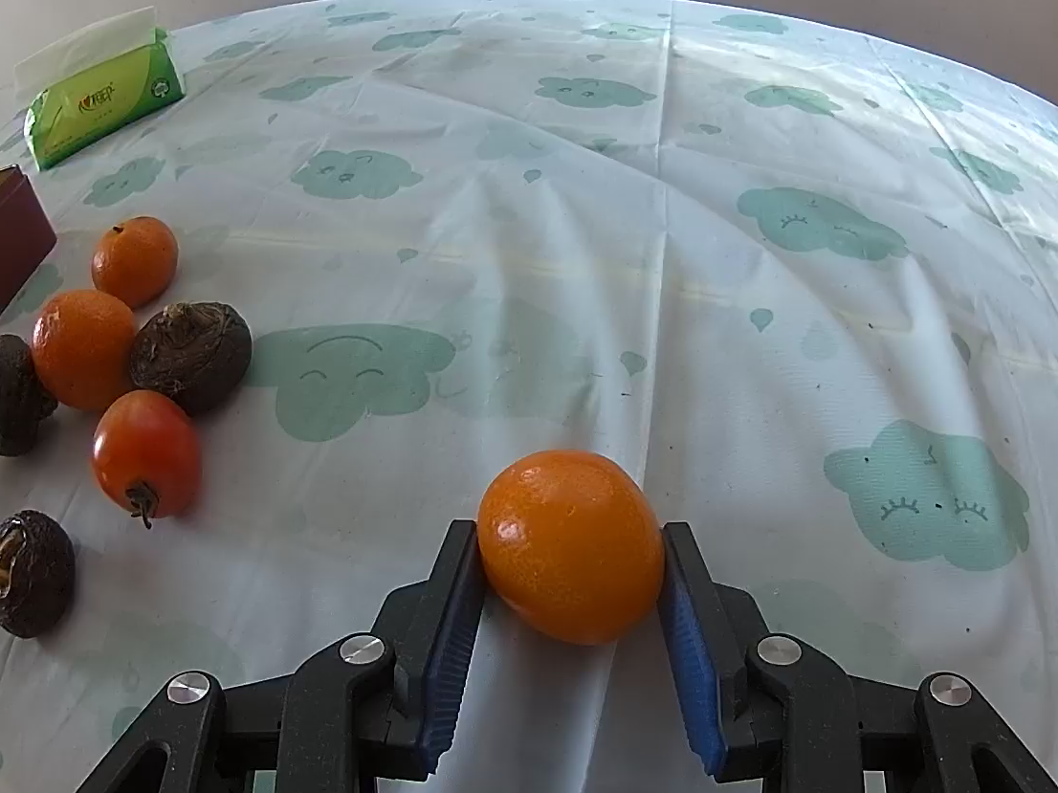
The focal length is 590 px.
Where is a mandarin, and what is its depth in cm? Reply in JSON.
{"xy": [571, 547], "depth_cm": 10.2}
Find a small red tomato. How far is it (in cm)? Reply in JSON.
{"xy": [145, 456], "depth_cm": 11.5}
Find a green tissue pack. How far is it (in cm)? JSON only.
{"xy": [103, 77], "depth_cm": 28.5}
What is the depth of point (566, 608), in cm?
10.1
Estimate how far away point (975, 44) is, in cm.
53.7
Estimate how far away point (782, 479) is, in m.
0.14
